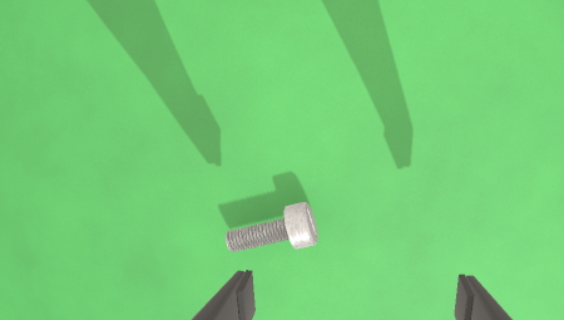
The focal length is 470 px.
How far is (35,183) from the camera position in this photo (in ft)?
0.751

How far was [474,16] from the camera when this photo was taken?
0.573ft

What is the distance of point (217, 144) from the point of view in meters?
0.207

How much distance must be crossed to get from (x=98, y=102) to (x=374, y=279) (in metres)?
0.153

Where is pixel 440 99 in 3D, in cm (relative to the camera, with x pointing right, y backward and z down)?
(6.5, -18.6, -2.5)

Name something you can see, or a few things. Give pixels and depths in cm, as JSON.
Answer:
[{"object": "bolt", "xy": [280, 230], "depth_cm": 19.9}]

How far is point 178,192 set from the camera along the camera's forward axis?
21.6 cm

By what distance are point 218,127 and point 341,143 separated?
0.053m

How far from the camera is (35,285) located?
24.9 centimetres

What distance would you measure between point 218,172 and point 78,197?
79 mm

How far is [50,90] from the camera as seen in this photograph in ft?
0.698

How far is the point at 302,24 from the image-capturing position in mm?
187

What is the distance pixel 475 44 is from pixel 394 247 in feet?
0.318

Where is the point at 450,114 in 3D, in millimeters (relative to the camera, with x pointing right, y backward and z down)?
(70, -187, -19)

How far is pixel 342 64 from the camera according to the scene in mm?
189
